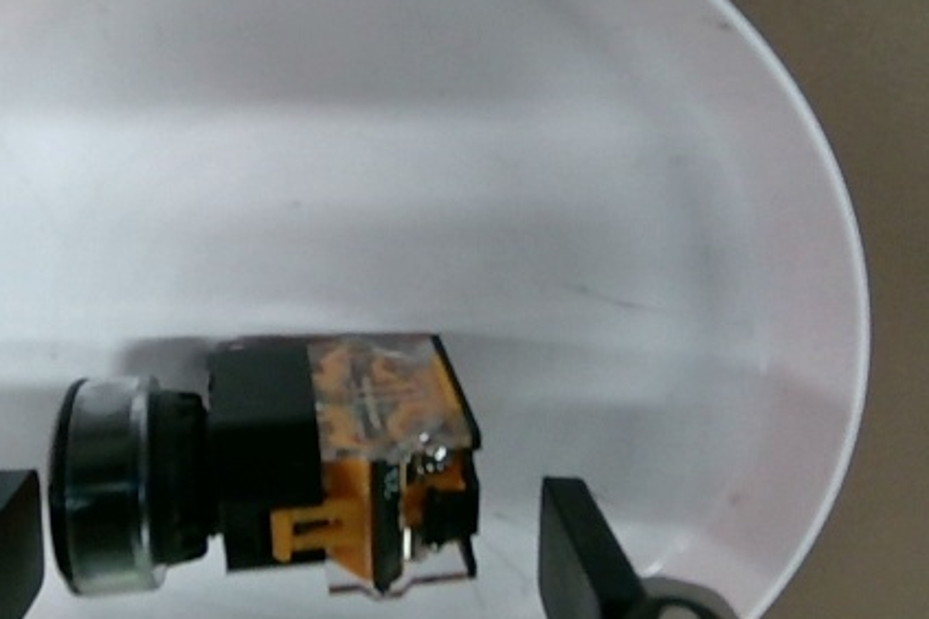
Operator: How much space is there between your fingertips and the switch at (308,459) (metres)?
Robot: 0.034
